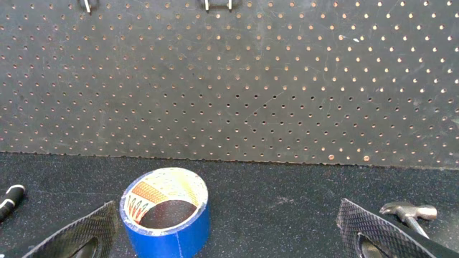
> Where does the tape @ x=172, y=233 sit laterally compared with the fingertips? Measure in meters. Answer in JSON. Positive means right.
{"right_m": -0.051}
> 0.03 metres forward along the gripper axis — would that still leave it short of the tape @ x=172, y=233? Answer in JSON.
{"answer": true}
